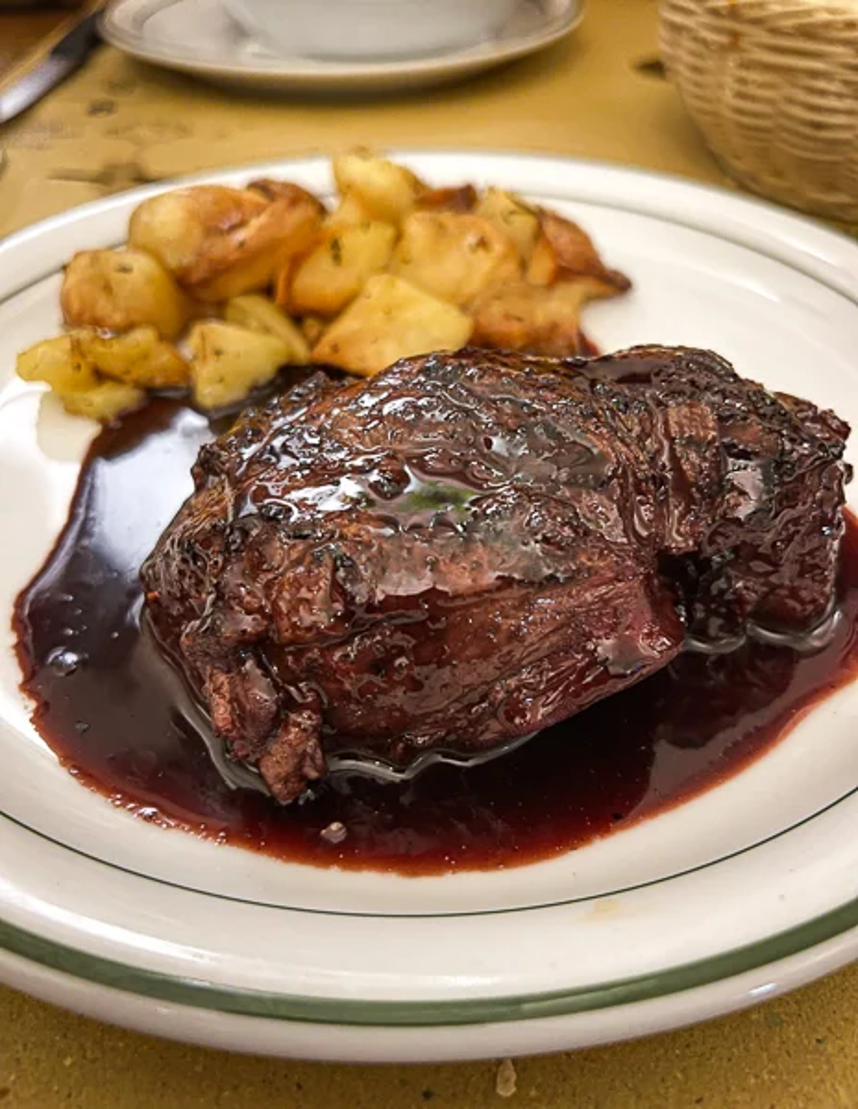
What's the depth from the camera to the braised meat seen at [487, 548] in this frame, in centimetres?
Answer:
28.0 centimetres
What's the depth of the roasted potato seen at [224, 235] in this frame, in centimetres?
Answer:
40.2 centimetres
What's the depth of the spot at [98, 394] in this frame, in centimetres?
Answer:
38.4 centimetres
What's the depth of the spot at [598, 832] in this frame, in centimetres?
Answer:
28.5 centimetres
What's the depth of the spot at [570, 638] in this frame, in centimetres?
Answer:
28.9 centimetres
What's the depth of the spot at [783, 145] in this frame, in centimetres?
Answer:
43.8 centimetres
